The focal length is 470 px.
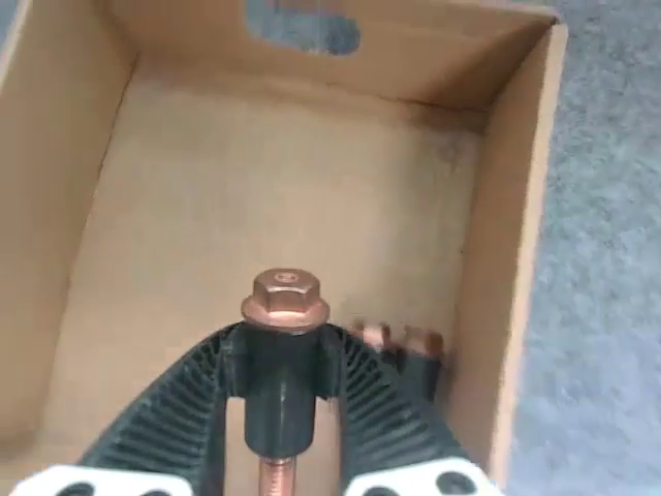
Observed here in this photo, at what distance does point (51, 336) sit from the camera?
20.9cm

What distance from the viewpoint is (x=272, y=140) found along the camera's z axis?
22.4cm

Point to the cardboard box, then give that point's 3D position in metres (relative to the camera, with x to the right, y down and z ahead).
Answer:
[516,259], at (0.058, 0.006, 0.141)

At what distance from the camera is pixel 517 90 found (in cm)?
17.5

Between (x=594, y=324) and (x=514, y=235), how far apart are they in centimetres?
8.5

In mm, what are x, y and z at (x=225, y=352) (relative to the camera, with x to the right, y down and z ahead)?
(-23, 26, 109)

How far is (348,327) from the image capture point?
0.21 m

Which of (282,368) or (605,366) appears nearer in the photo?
(282,368)

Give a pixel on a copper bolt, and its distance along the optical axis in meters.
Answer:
(286, 300), 0.109 meters

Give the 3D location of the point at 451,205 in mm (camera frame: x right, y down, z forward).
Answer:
(58, -15, 212)

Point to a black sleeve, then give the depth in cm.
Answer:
(277, 391), 11.3 cm

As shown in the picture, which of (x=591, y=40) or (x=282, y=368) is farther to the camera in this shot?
(x=591, y=40)

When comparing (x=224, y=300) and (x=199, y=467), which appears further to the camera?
(x=224, y=300)

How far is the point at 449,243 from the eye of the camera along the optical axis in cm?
20.9

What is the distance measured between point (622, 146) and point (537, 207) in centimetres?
10.2

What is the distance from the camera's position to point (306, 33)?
23.0 centimetres

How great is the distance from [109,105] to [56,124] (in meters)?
0.04

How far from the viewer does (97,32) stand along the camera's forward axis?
7.83 inches

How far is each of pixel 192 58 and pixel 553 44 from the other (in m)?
0.16

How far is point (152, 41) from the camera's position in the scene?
0.22 meters
